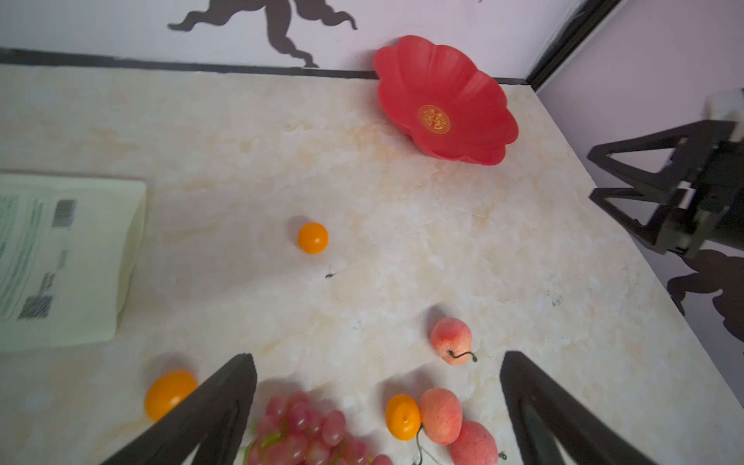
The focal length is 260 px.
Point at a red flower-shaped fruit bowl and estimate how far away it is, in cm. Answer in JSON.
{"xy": [443, 100], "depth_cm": 48.1}
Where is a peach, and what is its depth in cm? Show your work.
Location: (440, 405)
Opposite edges: (421, 419), (462, 413)
Apparent size = √((462 − 421)² + (419 − 413)²) = 41 px
Real size ≈ 3.7 cm
Distance = focal length × real size / apparent size = 260 × 3.7 / 41 = 23.5 cm
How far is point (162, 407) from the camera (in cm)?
18.6
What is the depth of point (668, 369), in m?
0.386
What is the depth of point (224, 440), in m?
0.080
